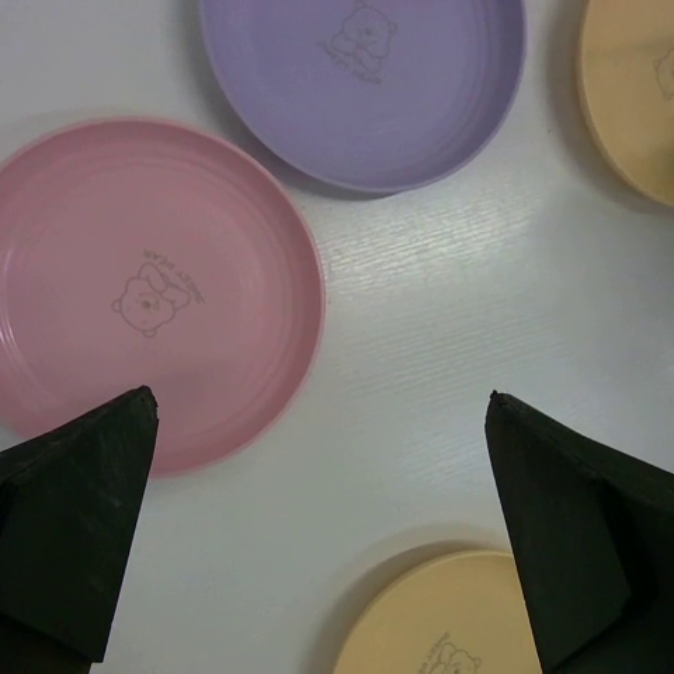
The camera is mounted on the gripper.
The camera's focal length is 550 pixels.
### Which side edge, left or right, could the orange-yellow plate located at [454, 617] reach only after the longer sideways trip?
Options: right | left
left

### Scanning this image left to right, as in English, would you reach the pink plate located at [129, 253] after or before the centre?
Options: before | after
before

